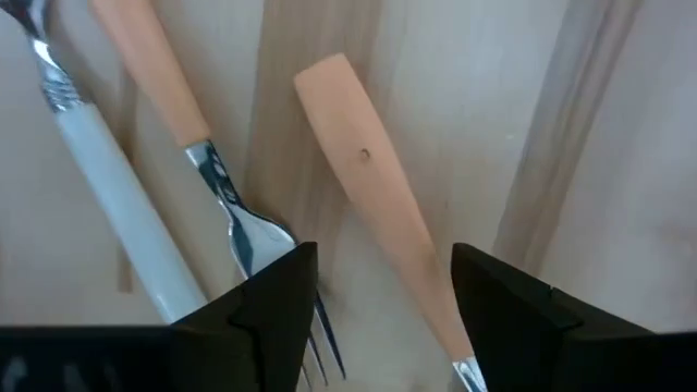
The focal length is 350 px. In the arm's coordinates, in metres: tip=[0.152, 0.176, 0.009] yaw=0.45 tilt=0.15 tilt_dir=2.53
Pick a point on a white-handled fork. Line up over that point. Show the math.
White-handled fork: pixel (109, 207)
Going straight down, the gripper lands at: (386, 248)
Error right in the picture ≈ -0.097 m
Error up in the picture ≈ 0.013 m
Picture right, in the arm's axes = (cos(yaw), sin(yaw)) = (cos(0.45), sin(0.45)) = (0.900, 0.435)
Picture up, in the arm's axes = (-sin(yaw), cos(yaw)) = (-0.435, 0.900)
Move = error right × picture right + error up × picture up = -0.097 × (0.900, 0.435) + 0.013 × (-0.435, 0.900) = (-0.093, -0.030) m
Target = tip + move = (0.152, 0.176) + (-0.093, -0.030) = (0.059, 0.146) m
Distance to move = √((-0.093)² + (-0.030)²) = 0.098 m
Already lined up (within 0.02 m)? 0.098 ≥ 0.02, so no
